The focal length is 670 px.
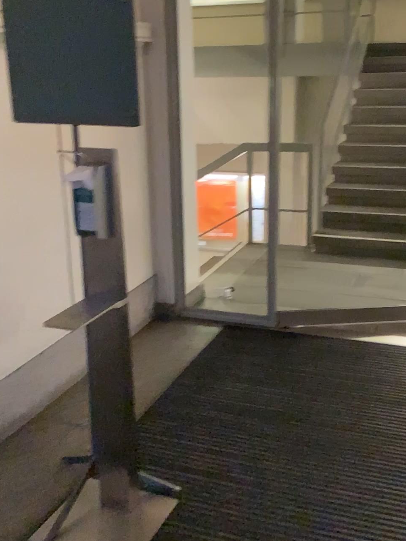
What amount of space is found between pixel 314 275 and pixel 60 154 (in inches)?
79.8

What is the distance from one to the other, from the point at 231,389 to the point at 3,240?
1.37 m

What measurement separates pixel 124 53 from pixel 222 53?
2105 mm

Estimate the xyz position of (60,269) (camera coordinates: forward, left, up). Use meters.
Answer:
(3.35, 0.71, 0.01)

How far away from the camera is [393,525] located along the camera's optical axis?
94.9 inches

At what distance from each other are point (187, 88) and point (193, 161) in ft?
1.57

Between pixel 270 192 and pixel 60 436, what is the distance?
6.17ft

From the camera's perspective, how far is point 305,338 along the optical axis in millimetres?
4047

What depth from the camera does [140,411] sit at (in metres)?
3.21

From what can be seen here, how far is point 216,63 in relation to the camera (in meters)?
4.16

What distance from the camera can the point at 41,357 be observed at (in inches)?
128

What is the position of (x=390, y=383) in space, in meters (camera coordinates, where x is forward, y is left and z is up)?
(3.47, -0.97, -0.58)

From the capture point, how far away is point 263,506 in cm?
254

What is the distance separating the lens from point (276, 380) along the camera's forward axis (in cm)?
355

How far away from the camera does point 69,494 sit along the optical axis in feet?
8.43

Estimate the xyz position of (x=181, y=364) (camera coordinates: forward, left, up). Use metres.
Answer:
(3.74, 0.12, -0.52)

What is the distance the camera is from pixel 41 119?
223cm

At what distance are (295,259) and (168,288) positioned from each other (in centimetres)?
90
